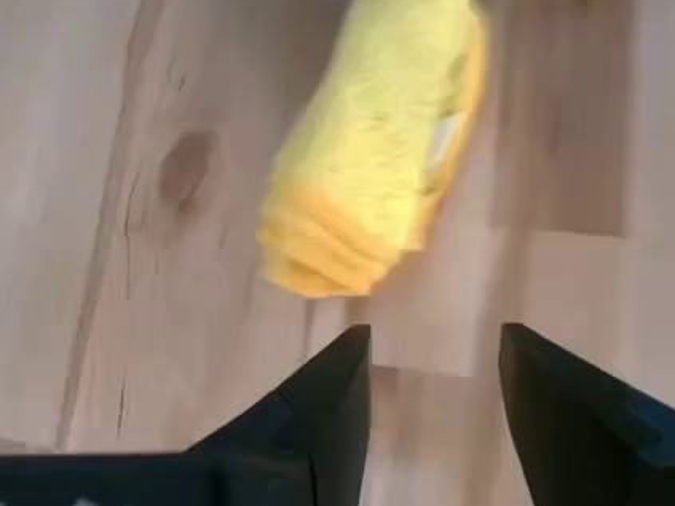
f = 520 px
(1) Find the depth of the surface at <348, 158>. Use centimeters. No need to be exact. Tell me briefly.
Solution: Looks like 14 cm.
(2) Find the depth of the surface at <559, 99>. Use centimeters. No need to be exact. Tell me briefly.
Solution: Looks like 17 cm.
(3) Find the depth of the surface at <653, 64>. Use centimeters. No need to be exact. Tell me briefly.
Solution: Looks like 17 cm.
(4) Find the depth of the surface at <594, 190>. Use centimeters. No need to be exact. Tell me briefly.
Solution: Looks like 16 cm.
(5) Find the depth of the surface at <243, 238>. Use centimeters. No need to be exact. Tell me briefly.
Solution: Looks like 18 cm.
(6) Find the depth of the surface at <602, 385>. Use centimeters. No need to be exact. Tell me briefly.
Solution: Looks like 7 cm.
(7) Estimate depth: the surface at <256, 324>. Use centimeters. No need to be exact. Tell me briefly.
Solution: 18 cm.
